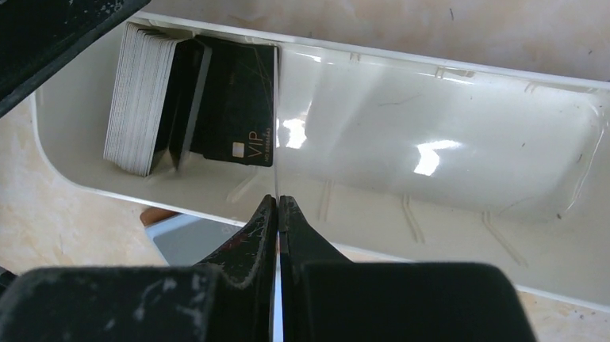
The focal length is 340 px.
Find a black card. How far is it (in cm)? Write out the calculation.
Pixel: (234, 132)
Edge pixels: (202, 99), (273, 103)
Size in pixels = √((273 - 202)² + (103 - 99)²) = 71 px
Real size ≈ 5.0 cm
Depth = focal length × real size / size in pixels = 340 × 5.0 / 71 = 23.9 cm
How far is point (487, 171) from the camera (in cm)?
22.7
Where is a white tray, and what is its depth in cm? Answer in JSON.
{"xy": [449, 161], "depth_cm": 23.0}
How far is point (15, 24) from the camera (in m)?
0.105
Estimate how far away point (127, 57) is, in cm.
19.6
